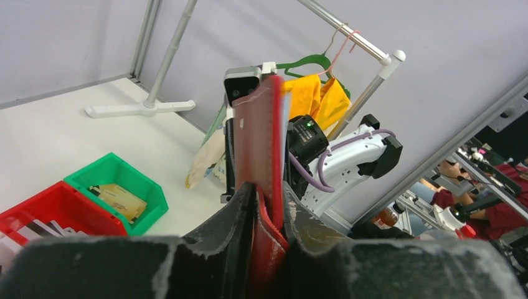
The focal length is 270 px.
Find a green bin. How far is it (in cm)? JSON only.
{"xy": [109, 170], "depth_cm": 60.9}
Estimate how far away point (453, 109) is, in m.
0.750
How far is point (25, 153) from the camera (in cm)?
58.9
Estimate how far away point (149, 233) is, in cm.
60.0
